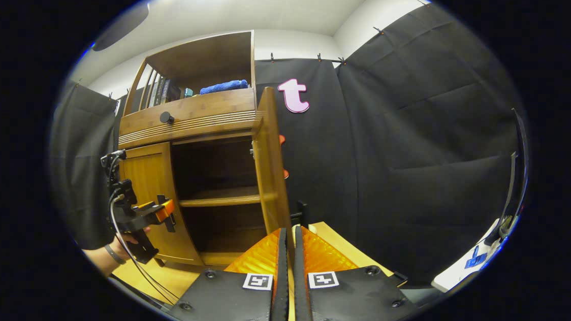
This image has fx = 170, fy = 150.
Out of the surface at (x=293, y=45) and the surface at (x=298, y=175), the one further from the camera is the surface at (x=293, y=45).
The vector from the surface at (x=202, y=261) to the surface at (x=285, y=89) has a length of 120 cm.
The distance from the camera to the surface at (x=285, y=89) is 104 cm.
